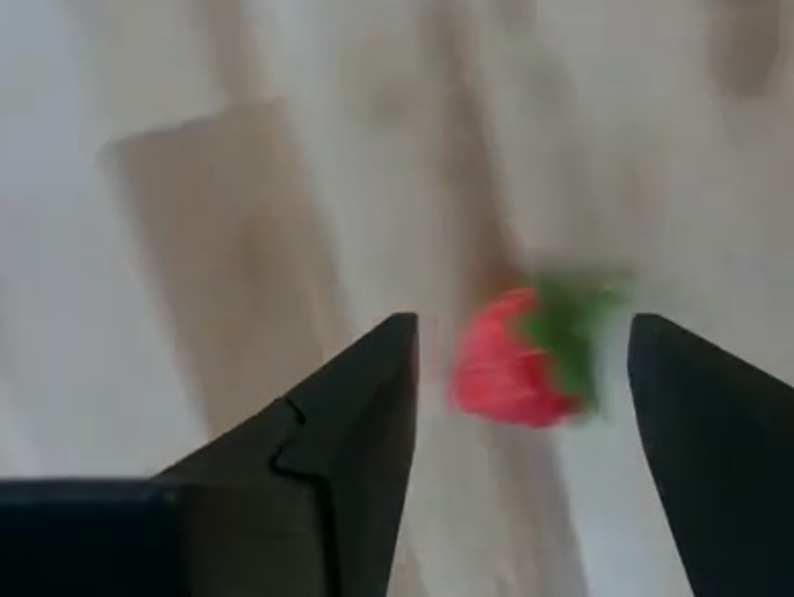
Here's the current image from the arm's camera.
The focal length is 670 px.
Quick check: width of the strawberry? Answer in a sentence.
Answer: The physical width of the strawberry comes out to 1.3 in.
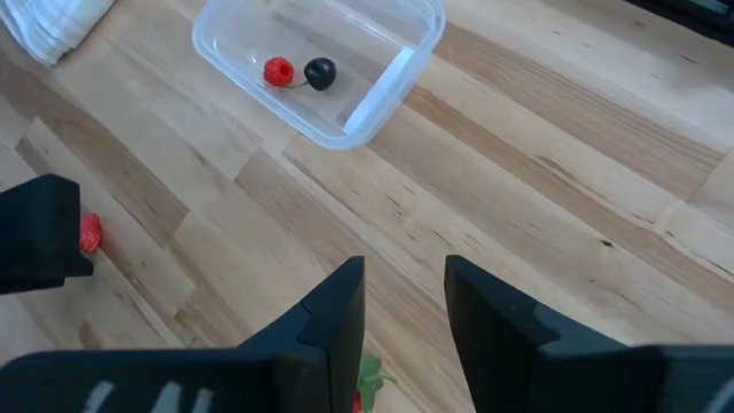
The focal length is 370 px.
Quick check: width of the dark berry at (319, 70)? Answer in a sentence.
Answer: The physical width of the dark berry at (319, 70) comes out to 1.0 in.
